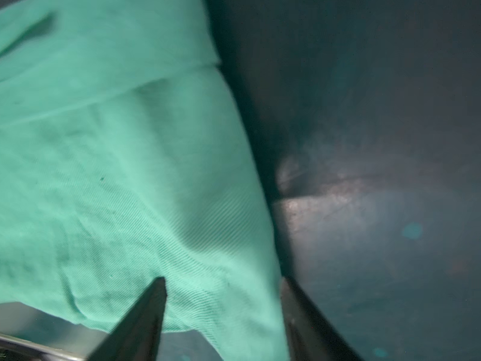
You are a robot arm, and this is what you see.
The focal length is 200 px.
my fingertips and the pants at pixel [79, 156], less than 5 cm apart? (yes/no)
Answer:
No
